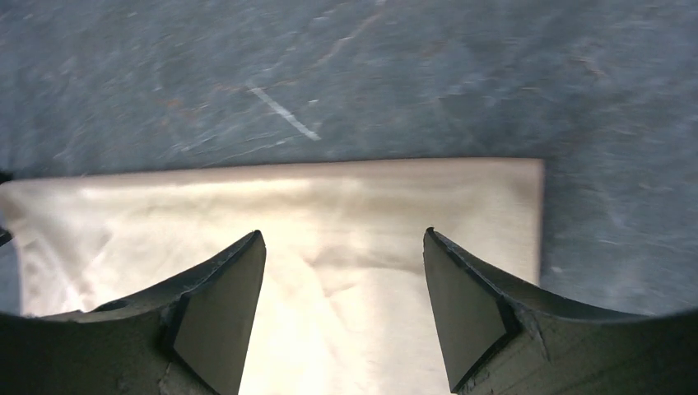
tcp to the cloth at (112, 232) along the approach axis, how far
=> 9.6 centimeters
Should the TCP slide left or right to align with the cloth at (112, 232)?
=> Left
